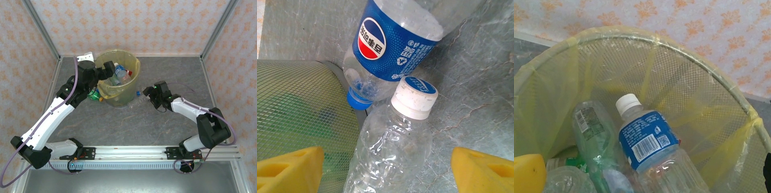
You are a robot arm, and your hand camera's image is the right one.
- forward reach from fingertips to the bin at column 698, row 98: 196 mm.
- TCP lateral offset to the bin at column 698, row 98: Right 61 mm.
